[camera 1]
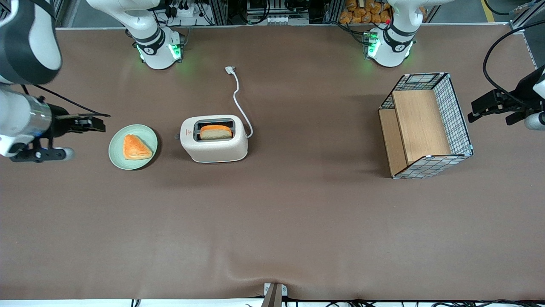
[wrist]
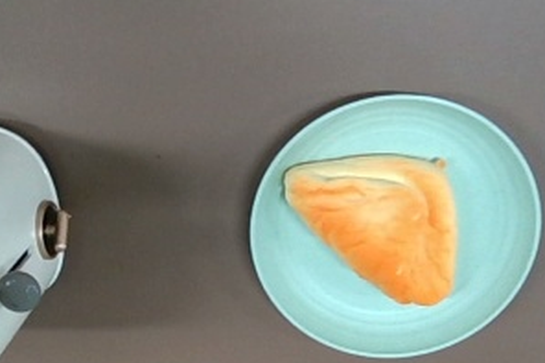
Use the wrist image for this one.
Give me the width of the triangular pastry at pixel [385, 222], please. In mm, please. 102
